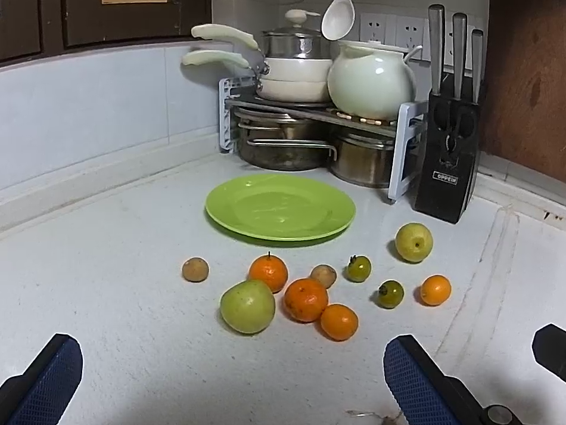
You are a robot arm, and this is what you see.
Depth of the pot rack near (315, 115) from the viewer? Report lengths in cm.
Approx. 60.6 centimetres
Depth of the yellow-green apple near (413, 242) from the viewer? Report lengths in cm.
Approx. 41.0 centimetres
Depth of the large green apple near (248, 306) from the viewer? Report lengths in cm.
Approx. 31.4 centimetres
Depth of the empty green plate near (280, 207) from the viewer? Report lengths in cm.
Approx. 55.8 centimetres
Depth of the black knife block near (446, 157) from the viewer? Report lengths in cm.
Approx. 49.5 centimetres
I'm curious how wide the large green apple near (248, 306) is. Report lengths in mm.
Approx. 52 millimetres
